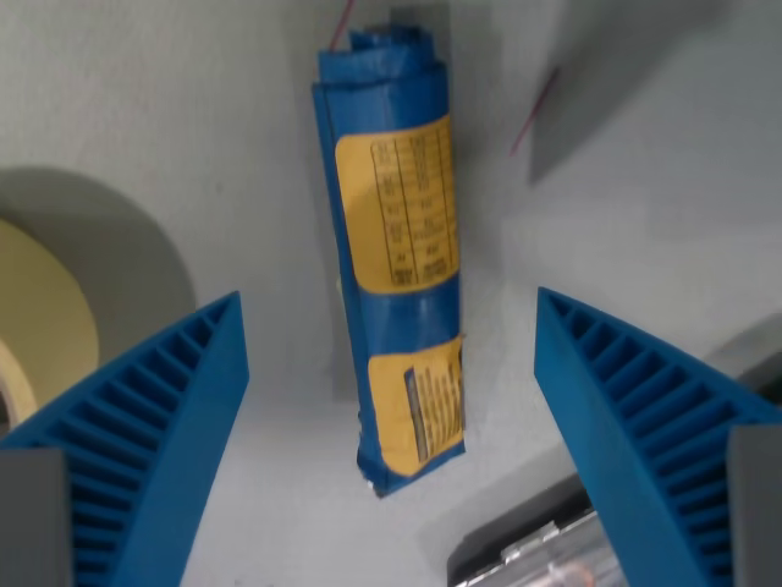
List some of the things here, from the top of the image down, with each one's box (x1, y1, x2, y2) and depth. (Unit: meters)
1. blue rolled wrapper: [313, 26, 464, 495]; 0.197 m
2. masking tape roll: [0, 220, 99, 427]; 0.231 m

